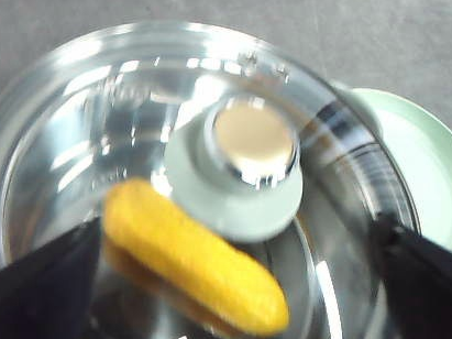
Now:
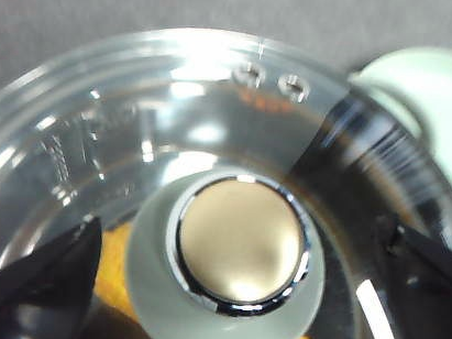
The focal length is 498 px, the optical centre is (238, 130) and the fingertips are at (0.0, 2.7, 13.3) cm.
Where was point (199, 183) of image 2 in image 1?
[221, 106]
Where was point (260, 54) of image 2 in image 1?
[257, 50]
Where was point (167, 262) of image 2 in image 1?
[203, 152]
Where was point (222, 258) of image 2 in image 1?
[242, 147]
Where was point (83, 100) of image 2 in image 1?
[116, 69]
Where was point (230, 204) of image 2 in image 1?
[246, 118]
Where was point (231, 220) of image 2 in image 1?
[247, 127]
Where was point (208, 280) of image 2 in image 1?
[233, 158]
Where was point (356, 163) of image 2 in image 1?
[333, 164]
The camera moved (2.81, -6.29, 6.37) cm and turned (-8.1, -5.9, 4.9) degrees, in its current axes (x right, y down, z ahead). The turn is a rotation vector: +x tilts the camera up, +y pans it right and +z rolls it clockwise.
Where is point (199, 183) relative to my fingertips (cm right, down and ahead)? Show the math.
Match in image 1: (221, 106)
Lens distortion: small
Corrected for the turn = (221, 106) rotated by (8.1, 5.9, -4.9) degrees = (267, 34)
Disparity in y = 34 - 183 = -149 px
Pixels from centre = 34 - 130 = -96 px
Depth = (focal length × move down - pixels from centre × move ahead) / disparity = (498 × (-6.29) - (-96) × 6.37) / (-149) = (-3132.42 - (-611.52)) / (-149) = -2520.9 / (-149) = 16.9 cm
Right of the camera = (x - centre x) × depth / focal length = (199 - 238) × 16.9 / 498 = -1.3 cm
Down from the camera = (y - centre y) × depth / focal length = (183 - 130) × 16.9 / 498 = 1.8 cm
From the fingertips = (right, down, depth) - fingertips = (-1.3, 1.8, 16.9) - (0.0, 2.7, 13.3) = (-1.3, -0.9, 3.6) cm
Between the fingers? no
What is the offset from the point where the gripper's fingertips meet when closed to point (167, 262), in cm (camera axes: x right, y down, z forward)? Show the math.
Match in image 1: (203, 152)
Lens distortion: small
Corrected for the turn = (203, 152) rotated by (8.1, 5.9, -4.9) degrees = (253, 82)
Disparity in y = 82 - 262 = -180 px
Pixels from centre = 82 - 130 = -48 px
Depth = (focal length × move down - pixels from centre × move ahead) / disparity = (498 × (-6.29) - (-48) × 6.37) / (-180) = (-3132.42 - (-305.76)) / (-180) = -2826.66 / (-180) = 15.7 cm
Right of the camera = (x - centre x) × depth / focal length = (167 - 238) × 15.7 / 498 = -2.2 cm
Down from the camera = (y - centre y) × depth / focal length = (262 - 130) × 15.7 / 498 = 4.2 cm
From the fingertips = (right, down, depth) - fingertips = (-2.2, 4.2, 15.7) - (0.0, 2.7, 13.3) = (-2.2, 1.5, 2.4) cm
Between the fingers? no
